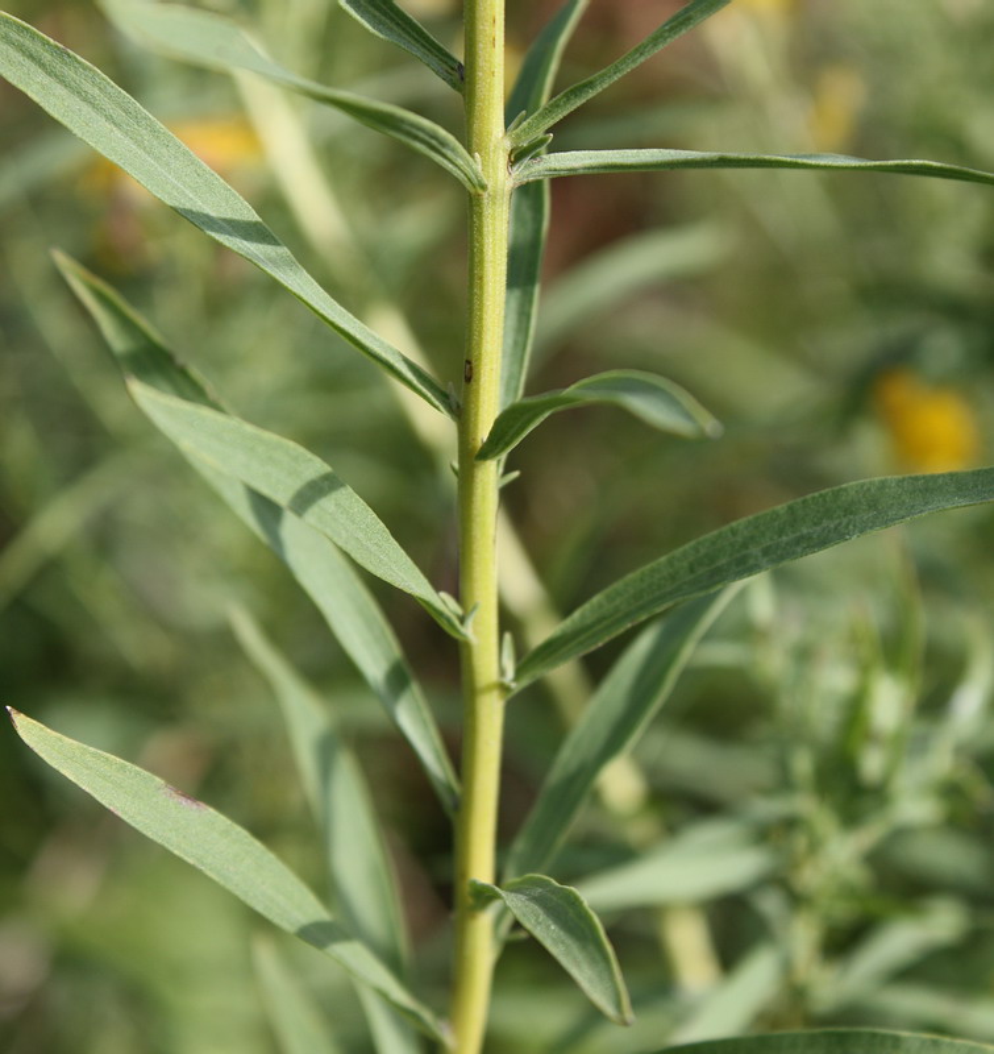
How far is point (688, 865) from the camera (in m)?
0.362
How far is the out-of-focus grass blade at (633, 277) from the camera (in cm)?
55.0
